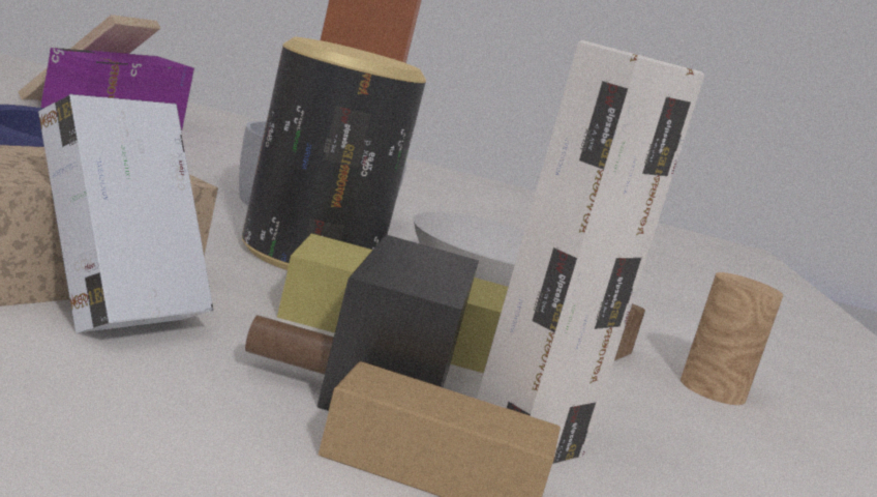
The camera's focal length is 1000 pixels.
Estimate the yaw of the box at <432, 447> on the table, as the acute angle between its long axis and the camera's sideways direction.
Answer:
12 deg
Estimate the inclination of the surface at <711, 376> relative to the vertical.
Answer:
0 deg
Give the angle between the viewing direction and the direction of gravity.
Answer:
77 deg
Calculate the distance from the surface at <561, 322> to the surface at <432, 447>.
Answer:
0.06 m
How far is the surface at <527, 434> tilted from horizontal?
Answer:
0 deg
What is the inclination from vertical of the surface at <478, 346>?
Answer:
0 deg
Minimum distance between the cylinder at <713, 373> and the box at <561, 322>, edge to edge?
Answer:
0.13 m
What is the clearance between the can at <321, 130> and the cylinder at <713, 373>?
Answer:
0.16 m
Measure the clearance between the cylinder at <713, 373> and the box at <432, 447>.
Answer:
0.17 m
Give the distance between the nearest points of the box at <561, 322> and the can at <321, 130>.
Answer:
0.15 m
